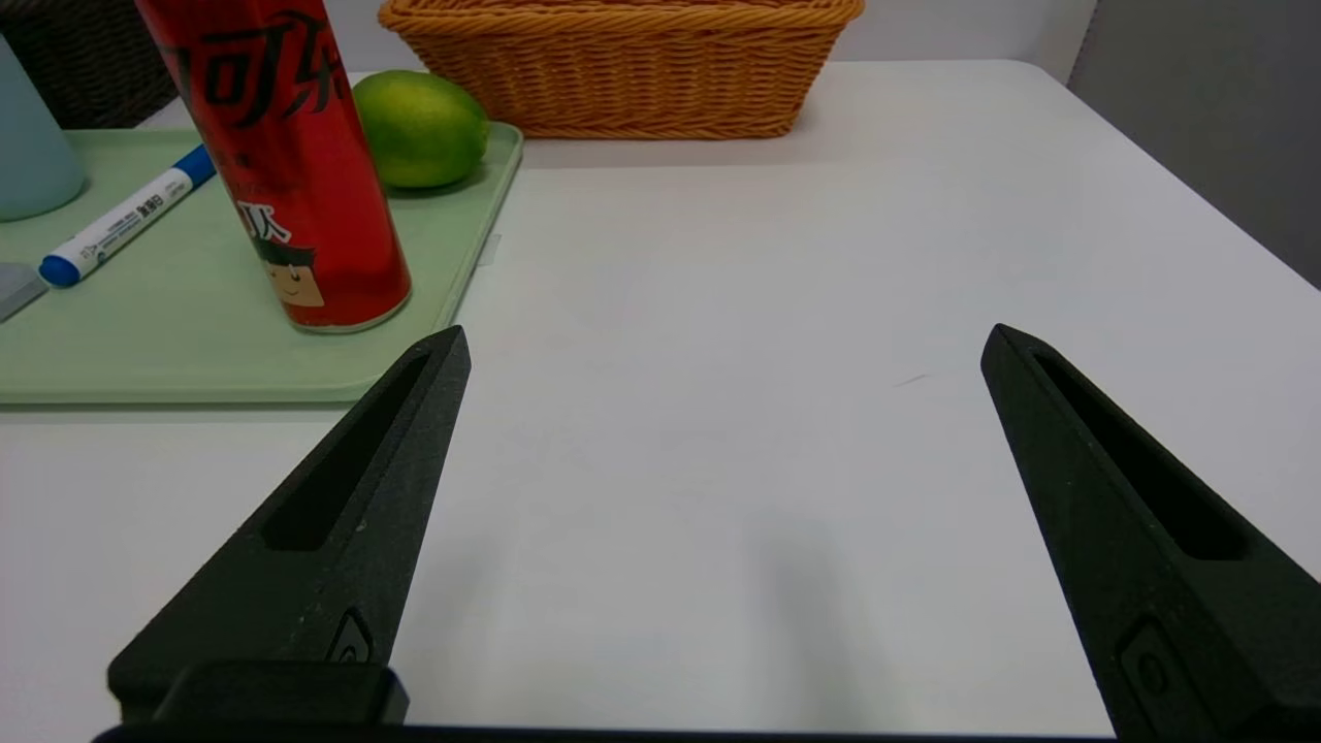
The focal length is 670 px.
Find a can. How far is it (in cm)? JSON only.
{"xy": [250, 53], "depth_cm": 22.0}
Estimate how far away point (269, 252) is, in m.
0.27
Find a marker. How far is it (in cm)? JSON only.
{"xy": [89, 249], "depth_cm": 34.0}
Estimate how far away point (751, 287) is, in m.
0.32
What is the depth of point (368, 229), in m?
0.28
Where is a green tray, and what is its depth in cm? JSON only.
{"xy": [167, 331], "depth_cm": 30.7}
